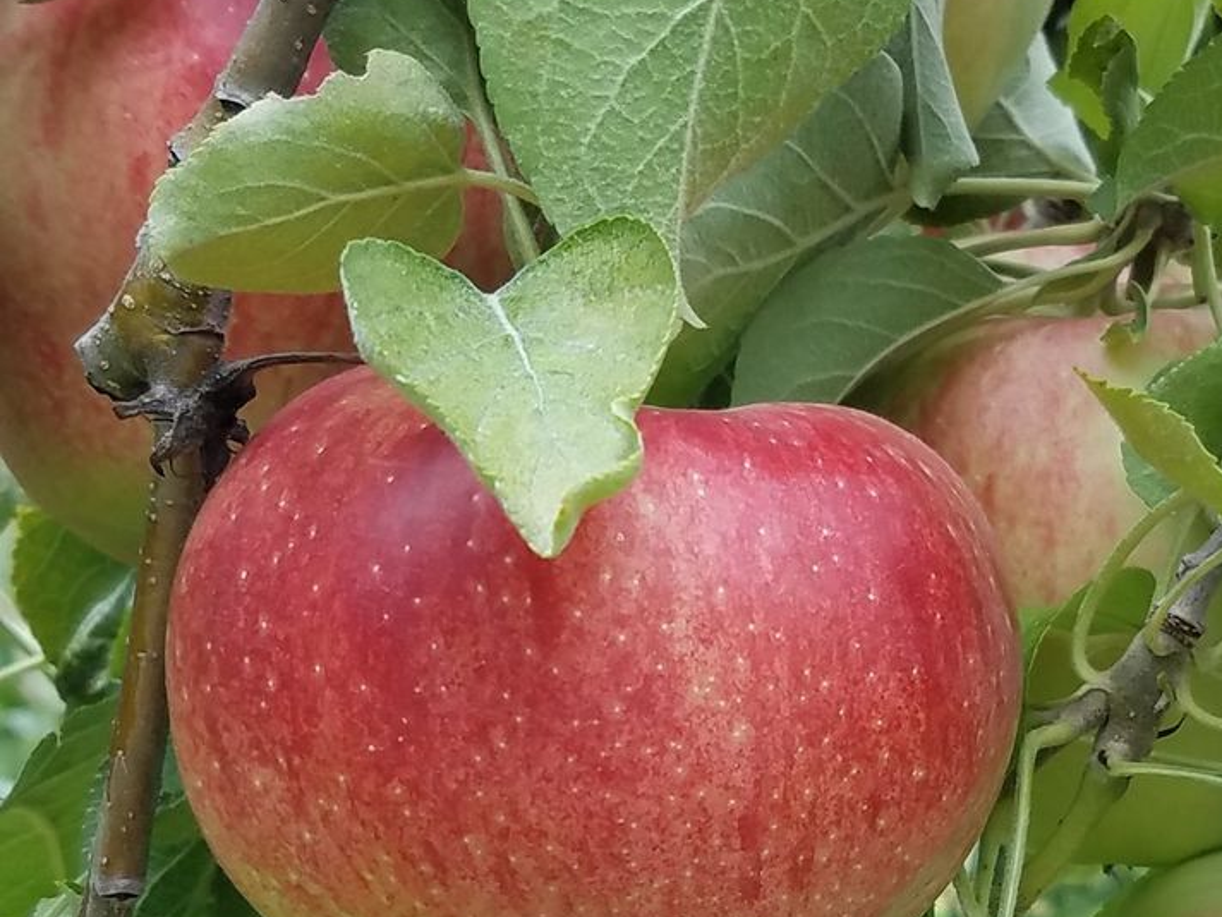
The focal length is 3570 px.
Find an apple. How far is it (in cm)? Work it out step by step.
Position in the image: (592, 711)
Edge pixels: (177, 711), (1015, 711)
Span in the image = 1015 - 177 = 838 px
True span ≈ 7.4 cm
Depth = focal length × true span / span in the image = 3570 × 7.4 / 838 = 31.5 cm
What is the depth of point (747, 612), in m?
0.31
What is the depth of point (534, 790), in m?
0.31
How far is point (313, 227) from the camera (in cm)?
31.5
